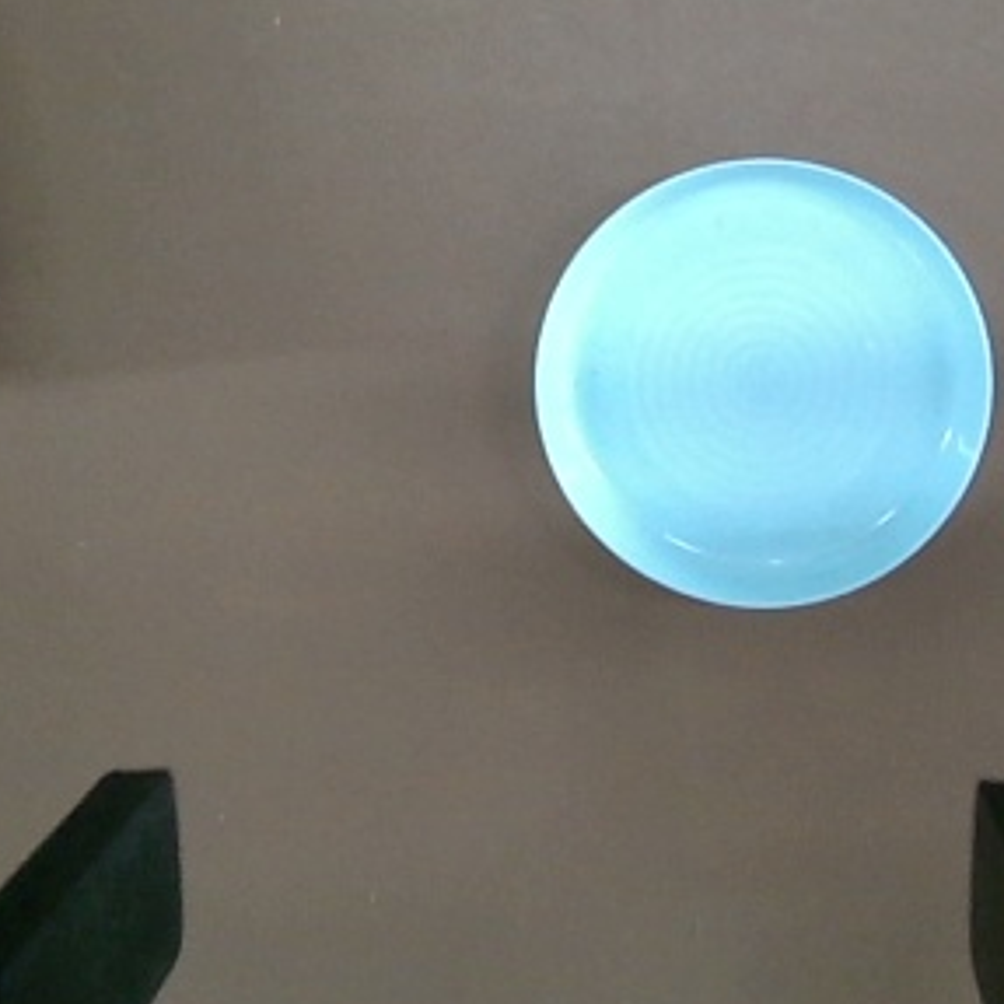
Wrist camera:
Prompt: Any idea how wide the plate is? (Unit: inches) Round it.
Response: 7

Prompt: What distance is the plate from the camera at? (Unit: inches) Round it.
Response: 22

